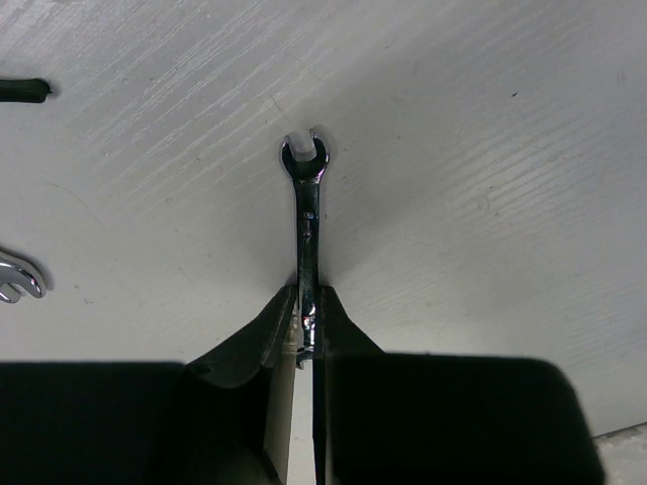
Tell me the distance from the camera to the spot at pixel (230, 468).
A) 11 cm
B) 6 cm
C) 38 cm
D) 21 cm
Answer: B
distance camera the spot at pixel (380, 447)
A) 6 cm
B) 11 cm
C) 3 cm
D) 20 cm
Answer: C
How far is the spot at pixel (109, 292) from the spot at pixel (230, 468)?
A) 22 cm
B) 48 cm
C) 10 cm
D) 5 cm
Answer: C
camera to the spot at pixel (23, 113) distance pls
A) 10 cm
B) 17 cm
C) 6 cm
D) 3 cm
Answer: A
